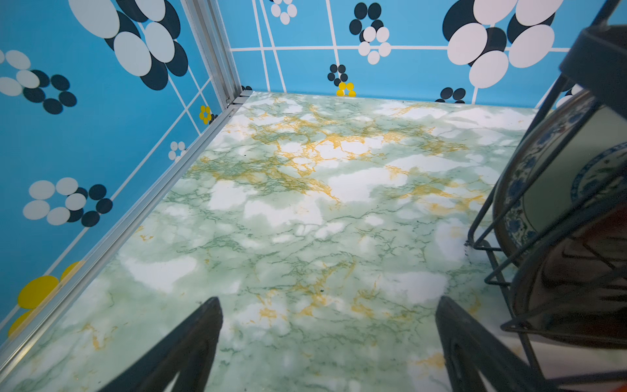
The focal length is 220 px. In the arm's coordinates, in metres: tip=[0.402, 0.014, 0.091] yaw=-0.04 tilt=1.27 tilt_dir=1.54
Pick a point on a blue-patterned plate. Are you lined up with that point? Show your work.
Blue-patterned plate: at (511, 219)
Where the gripper would land, going straight down: (326, 352)
Offset right in the picture ≈ 0.134 m
Offset up in the picture ≈ 0.063 m
Picture right, in the arm's axes = (cos(yaw), sin(yaw)) = (cos(-0.04), sin(-0.04)) = (0.999, -0.040)
Picture up, in the arm's axes = (-sin(yaw), cos(yaw)) = (0.040, 0.999)
Move = offset right × picture right + offset up × picture up = 0.134 × (0.999, -0.040) + 0.063 × (0.040, 0.999) = (0.136, 0.058) m
New position = tip + move = (0.402, 0.014) + (0.136, 0.058) = (0.538, 0.072) m
Distance to move = √(0.136² + 0.058²) = 0.148 m
Lined up (within 0.02 m)? 0.148 ≥ 0.02, so no
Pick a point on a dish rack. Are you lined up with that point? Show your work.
Dish rack: at (534, 127)
Where the gripper would land, going straight down: (326, 352)
Offset right in the picture ≈ 0.134 m
Offset up in the picture ≈ 0.089 m
Picture right, in the arm's axes = (cos(yaw), sin(yaw)) = (cos(-0.04), sin(-0.04)) = (0.999, -0.040)
Picture up, in the arm's axes = (-sin(yaw), cos(yaw)) = (0.040, 0.999)
Move = offset right × picture right + offset up × picture up = 0.134 × (0.999, -0.040) + 0.089 × (0.040, 0.999) = (0.137, 0.084) m
New position = tip + move = (0.402, 0.014) + (0.137, 0.084) = (0.539, 0.098) m
Distance to move = √(0.137² + 0.084²) = 0.161 m
Lined up (within 0.02 m)? 0.161 ≥ 0.02, so no
